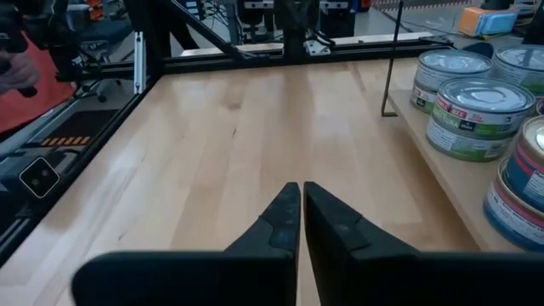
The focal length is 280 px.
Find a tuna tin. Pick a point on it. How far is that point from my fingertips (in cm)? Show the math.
Where the fingertips would meet: at (300, 201), depth ≈ 10.9 cm
Tuna tin: at (524, 175), depth ≈ 21.7 cm
Forward = object depth − fingertip depth = 21.7 − 10.9 = 10.8 cm
Right of the fingertips ≈ 18.8 cm
Down from the fingertips ≈ -0.1 cm
Distance = √(forward² + right² + down²) = √(10.8² + 18.8² + (-0.1)²) = 21.7 cm
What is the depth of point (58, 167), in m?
0.436
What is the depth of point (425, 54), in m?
0.405
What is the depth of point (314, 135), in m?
0.460
